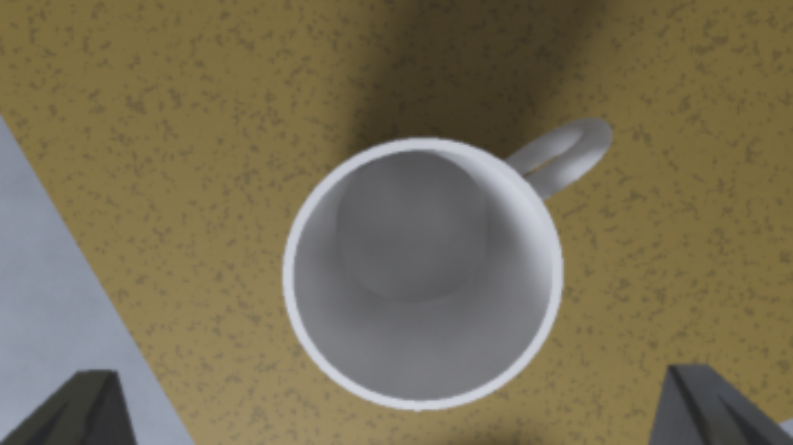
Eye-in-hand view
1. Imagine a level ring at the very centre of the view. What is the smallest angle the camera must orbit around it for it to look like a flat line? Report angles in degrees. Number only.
80
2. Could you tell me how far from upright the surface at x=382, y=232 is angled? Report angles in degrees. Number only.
90
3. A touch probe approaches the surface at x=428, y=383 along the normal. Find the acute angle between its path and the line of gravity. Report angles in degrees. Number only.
87
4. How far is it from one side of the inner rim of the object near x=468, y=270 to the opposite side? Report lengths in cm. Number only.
9
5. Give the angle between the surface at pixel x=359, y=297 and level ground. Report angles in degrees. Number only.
82
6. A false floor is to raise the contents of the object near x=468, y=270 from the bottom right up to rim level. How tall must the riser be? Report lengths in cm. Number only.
9
